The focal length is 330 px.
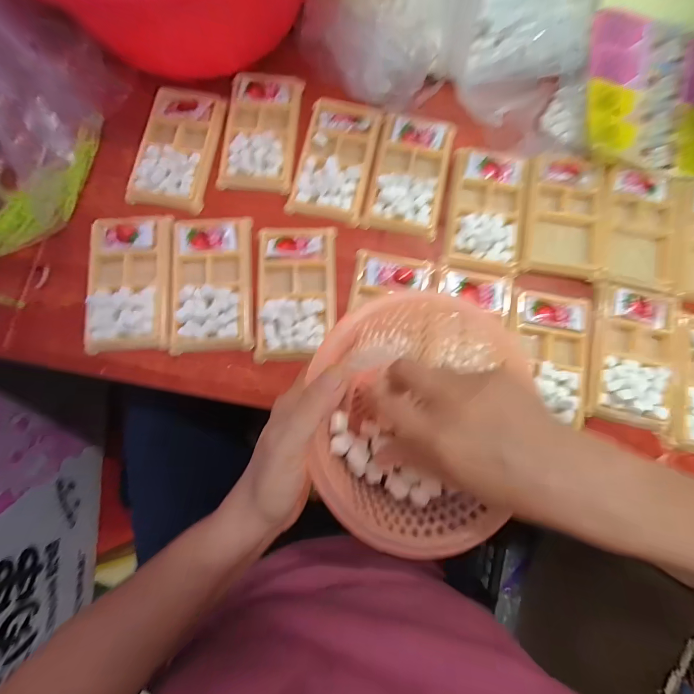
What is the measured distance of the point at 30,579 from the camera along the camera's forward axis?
0.43 metres

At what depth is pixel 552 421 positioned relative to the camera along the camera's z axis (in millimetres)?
177

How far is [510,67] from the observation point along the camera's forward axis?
376 mm

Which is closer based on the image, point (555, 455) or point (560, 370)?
point (555, 455)

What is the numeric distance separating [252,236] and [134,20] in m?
0.21

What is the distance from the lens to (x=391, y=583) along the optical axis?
11.03 inches

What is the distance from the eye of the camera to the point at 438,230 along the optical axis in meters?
0.35

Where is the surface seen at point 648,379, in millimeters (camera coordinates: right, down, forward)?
(289, 31, 318)

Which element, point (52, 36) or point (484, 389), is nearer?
point (484, 389)

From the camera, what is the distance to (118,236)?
0.33m

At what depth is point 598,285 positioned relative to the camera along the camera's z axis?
34.2cm

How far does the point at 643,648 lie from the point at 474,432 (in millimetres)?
566

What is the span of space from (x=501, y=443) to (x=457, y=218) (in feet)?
0.83

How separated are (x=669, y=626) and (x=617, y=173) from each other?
1.919 ft

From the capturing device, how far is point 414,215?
350mm

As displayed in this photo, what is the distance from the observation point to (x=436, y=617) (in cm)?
24.2

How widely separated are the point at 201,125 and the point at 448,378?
1.269 feet

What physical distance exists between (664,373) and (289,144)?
1.447ft

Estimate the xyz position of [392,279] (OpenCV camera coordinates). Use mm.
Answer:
(45, -68, 332)

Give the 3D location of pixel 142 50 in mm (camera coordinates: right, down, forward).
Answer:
(-197, -286, 321)

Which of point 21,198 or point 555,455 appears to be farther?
point 21,198

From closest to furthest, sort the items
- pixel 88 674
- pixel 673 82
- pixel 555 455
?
1. pixel 555 455
2. pixel 88 674
3. pixel 673 82

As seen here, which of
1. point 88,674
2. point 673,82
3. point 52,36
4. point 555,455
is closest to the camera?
point 555,455
